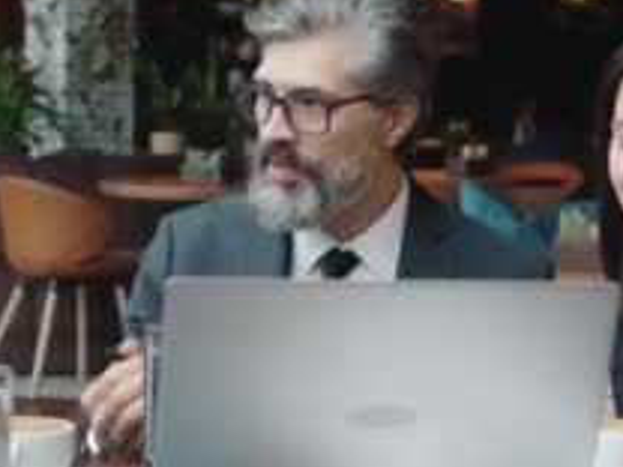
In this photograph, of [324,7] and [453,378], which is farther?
[324,7]

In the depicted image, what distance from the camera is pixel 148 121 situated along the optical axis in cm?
1055

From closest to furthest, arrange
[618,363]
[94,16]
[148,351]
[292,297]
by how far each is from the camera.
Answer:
[292,297] → [148,351] → [618,363] → [94,16]

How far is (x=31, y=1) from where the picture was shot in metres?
9.84

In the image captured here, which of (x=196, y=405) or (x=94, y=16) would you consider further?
(x=94, y=16)

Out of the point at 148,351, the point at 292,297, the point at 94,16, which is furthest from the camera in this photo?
the point at 94,16

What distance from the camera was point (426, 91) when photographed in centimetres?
290

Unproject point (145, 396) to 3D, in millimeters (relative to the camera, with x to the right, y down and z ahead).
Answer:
(-178, 174, 2261)

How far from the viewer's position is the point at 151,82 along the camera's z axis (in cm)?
1044

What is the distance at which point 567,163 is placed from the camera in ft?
37.4

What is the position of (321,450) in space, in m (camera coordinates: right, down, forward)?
(0.01, 0.19, 1.86)

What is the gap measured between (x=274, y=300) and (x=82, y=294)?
6905 millimetres

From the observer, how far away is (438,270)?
2.91 m

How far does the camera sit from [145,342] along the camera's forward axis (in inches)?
85.5

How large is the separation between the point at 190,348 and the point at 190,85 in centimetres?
922

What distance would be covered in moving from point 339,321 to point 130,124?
8327 millimetres

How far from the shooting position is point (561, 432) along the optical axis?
6.23 feet

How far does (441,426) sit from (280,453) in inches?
5.7

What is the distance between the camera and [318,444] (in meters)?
1.85

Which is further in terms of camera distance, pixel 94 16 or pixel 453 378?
pixel 94 16

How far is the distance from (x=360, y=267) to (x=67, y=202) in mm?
5534

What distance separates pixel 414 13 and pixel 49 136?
23.2ft

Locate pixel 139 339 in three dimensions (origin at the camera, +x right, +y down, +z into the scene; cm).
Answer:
(-20, 12, 245)
